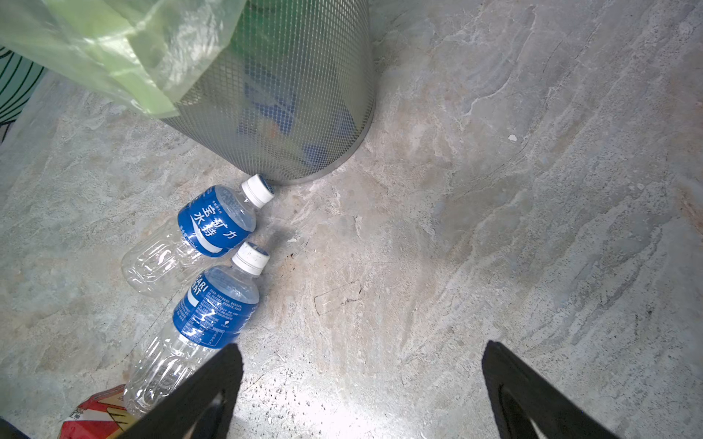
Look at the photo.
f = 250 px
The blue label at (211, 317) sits 190 mm from the gripper's fingertips.
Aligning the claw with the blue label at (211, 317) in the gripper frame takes 133 mm to the left and 90 mm down.
